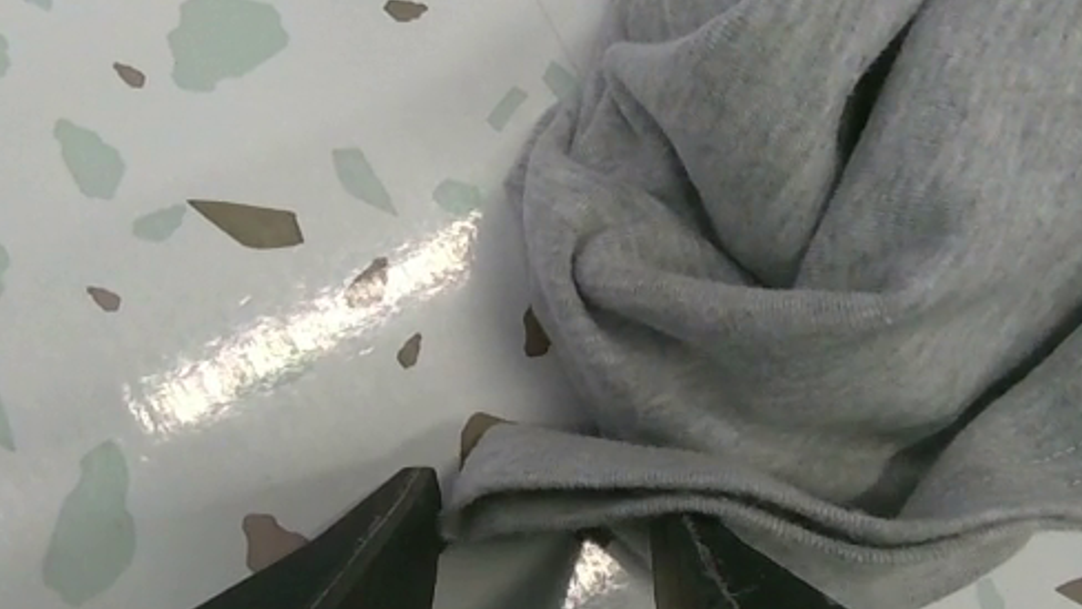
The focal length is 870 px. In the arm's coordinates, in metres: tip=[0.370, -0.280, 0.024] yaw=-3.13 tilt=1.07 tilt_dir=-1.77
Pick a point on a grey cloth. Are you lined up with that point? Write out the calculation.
Grey cloth: pixel (903, 207)
Going straight down, the gripper lands at: (543, 490)
Error right in the picture ≈ 0.034 m
Error up in the picture ≈ 0.038 m
Picture right, in the arm's axes = (cos(yaw), sin(yaw)) = (cos(-3.13), sin(-3.13)) = (-1.000, -0.012)
Picture up, in the arm's axes = (-sin(yaw), cos(yaw)) = (0.012, -1.000)
Move = error right · picture right + error up · picture up = 0.034 · (-1.000, -0.012) + 0.038 · (0.012, -1.000) = (-0.034, -0.038) m
New position = tip + move = (0.370, -0.280) + (-0.034, -0.038) = (0.336, -0.318) m
Distance to move = √((-0.034)² + (-0.038)²) = 0.051 m
Lined up (within 0.02 m)? 0.051 ≥ 0.02, so no
